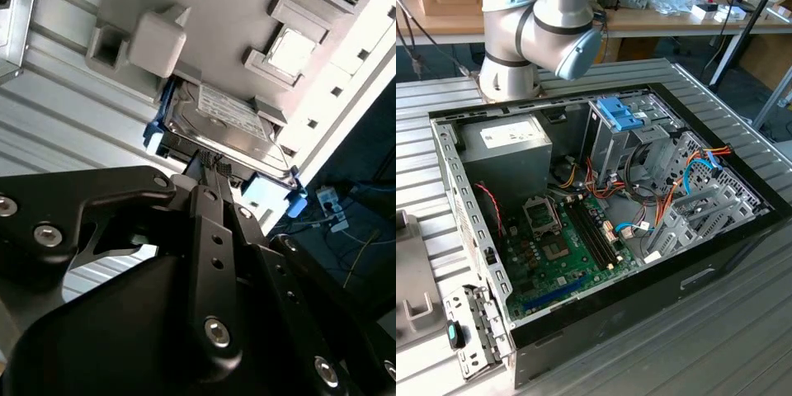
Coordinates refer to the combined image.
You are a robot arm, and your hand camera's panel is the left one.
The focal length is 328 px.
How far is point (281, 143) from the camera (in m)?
0.370
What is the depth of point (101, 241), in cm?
10.2
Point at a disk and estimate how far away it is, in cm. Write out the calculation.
Location: (230, 123)
Endpoints: (167, 112), (288, 165)
Apparent span = √((288 - 167)² + (165 - 112)²) = 132 px
True span ≈ 9.4 cm
Distance from the camera = focal length · true span / apparent span = 328 · 9.4 / 132 = 23.4 cm
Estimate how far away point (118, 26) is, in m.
0.307
